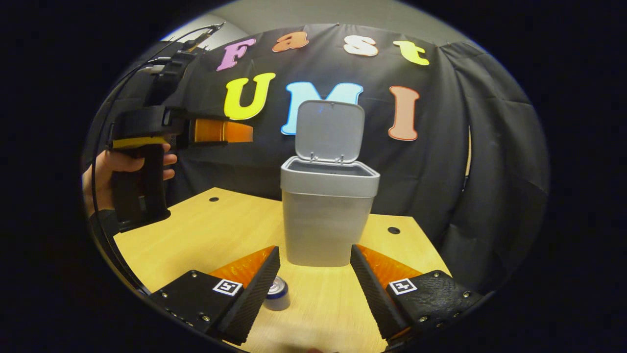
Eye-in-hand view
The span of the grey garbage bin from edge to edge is 17.9 centimetres.
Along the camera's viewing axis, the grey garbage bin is 27.0 centimetres out.
